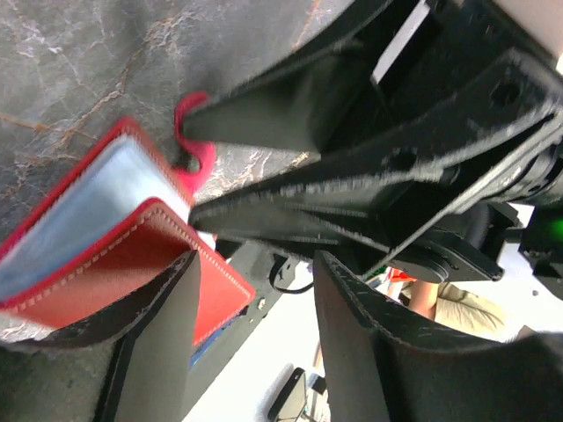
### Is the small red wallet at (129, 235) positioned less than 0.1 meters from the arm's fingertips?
yep

